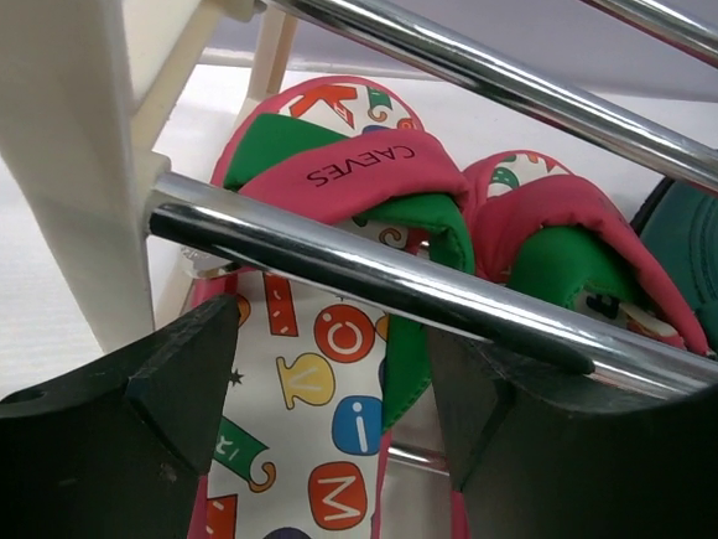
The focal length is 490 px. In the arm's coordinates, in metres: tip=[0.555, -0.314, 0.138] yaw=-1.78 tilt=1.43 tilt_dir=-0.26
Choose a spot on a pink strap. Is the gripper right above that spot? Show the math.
Pink strap: pixel (558, 200)
Where the gripper would land: (296, 348)
Error right in the image ≈ 0.099 m
Error up in the image ≈ 0.060 m
Image right, in the arm's axes = (cos(yaw), sin(yaw)) = (cos(-1.78), sin(-1.78)) = (-0.208, -0.978)
Image up, in the arm's axes = (-sin(yaw), cos(yaw)) = (0.978, -0.208)
Move = error right × image right + error up × image up = 0.099 × (-0.208, -0.978) + 0.060 × (0.978, -0.208) = (0.038, -0.109) m
New position = tip + move = (0.555, -0.314) + (0.038, -0.109) = (0.593, -0.423) m
Length of the move = √(0.038² + (-0.109)²) = 0.115 m
Lined up (within 0.02 m)? 0.115 ≥ 0.02, so no
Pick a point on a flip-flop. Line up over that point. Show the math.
Flip-flop: pixel (286, 429)
Where the gripper would land: (296, 348)
Error right in the image ≈ -0.002 m
Error up in the image ≈ -0.029 m
Image right, in the arm's axes = (cos(yaw), sin(yaw)) = (cos(-1.78), sin(-1.78)) = (-0.208, -0.978)
Image up, in the arm's axes = (-sin(yaw), cos(yaw)) = (0.978, -0.208)
Move = error right × image right + error up × image up = -0.002 × (-0.208, -0.978) + (-0.029) × (0.978, -0.208) = (-0.028, 0.008) m
New position = tip + move = (0.555, -0.314) + (-0.028, 0.008) = (0.527, -0.306) m
Length of the move = √((-0.028)² + 0.008²) = 0.029 m
Lined up already (within 0.02 m)? 0.029 ≥ 0.02, so no
